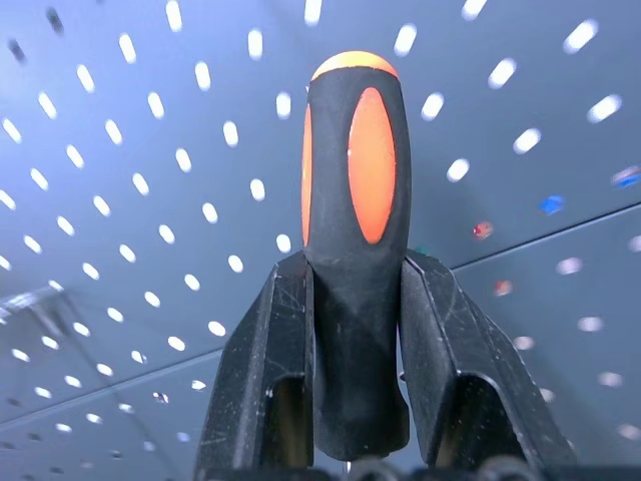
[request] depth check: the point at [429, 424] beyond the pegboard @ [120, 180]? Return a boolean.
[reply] false
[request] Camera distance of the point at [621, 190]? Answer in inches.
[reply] 5 inches
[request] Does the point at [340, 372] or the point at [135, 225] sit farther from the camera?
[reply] the point at [135, 225]
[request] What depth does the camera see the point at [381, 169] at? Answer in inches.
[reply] 3 inches
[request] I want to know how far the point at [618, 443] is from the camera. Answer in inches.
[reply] 6 inches
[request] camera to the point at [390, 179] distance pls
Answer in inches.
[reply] 3 inches
